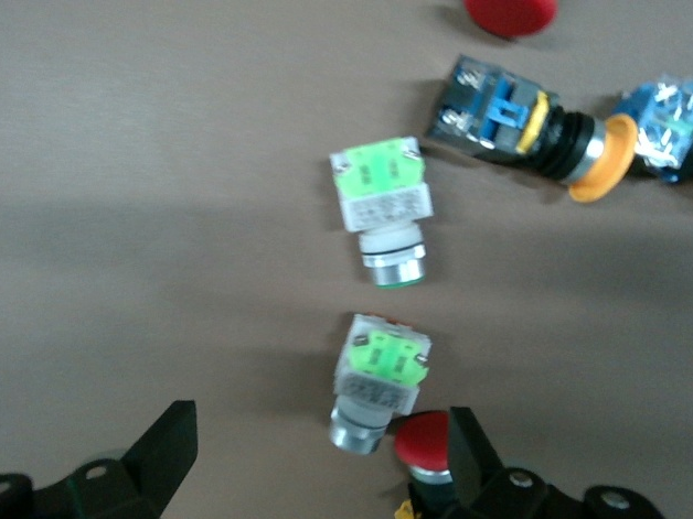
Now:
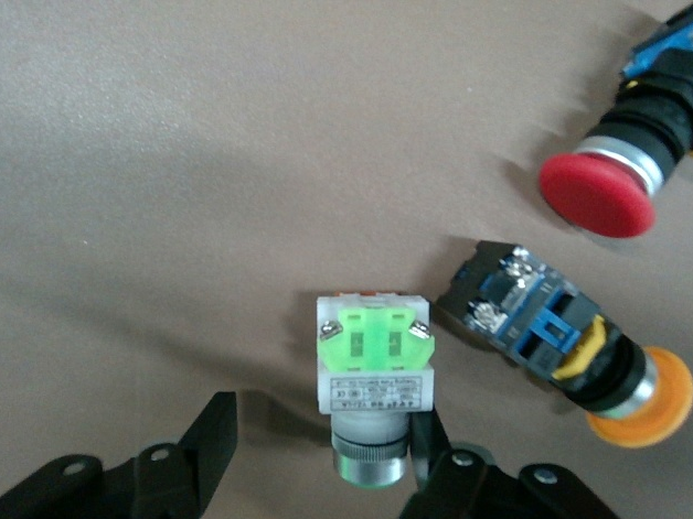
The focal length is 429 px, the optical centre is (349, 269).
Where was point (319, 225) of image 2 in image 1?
[314, 104]
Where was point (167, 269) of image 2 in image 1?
[213, 171]
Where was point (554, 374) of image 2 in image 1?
[517, 147]
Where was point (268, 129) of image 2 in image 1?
[255, 41]
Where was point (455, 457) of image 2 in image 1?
on the gripper
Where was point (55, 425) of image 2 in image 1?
[170, 310]
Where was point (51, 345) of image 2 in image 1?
[150, 251]
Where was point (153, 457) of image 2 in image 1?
on the gripper
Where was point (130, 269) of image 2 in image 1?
[188, 178]
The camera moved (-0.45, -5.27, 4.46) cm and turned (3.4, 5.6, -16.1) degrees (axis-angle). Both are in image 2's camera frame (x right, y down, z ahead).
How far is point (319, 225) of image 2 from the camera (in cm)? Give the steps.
Same point in image 1: (314, 104)
Lens distortion: small
Without the rotation = (314, 104) rotated by (-3.4, -5.6, 16.1) degrees = (316, 122)
Shift in y = 122 - 225 = -103 px
Pixels from centre = 122 - 269 = -147 px
Depth = (focal length · move down - pixels from centre · move ahead) / shift = (429 · (-5.27) - (-147) · 4.46) / (-103) = (-2260.83 - (-655.62)) / (-103) = -1605.21 / (-103) = 15.6 cm
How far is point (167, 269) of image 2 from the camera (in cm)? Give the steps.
Same point in image 1: (213, 171)
Lens distortion: small
Without the rotation = (213, 171) rotated by (-3.4, -5.6, 16.1) degrees = (198, 154)
Shift in y = 154 - 269 = -115 px
Pixels from centre = 154 - 269 = -115 px
Depth = (focal length · move down - pixels from centre · move ahead) / shift = (429 · (-5.27) - (-115) · 4.46) / (-115) = (-2260.83 - (-512.9)) / (-115) = -1747.93 / (-115) = 15.2 cm
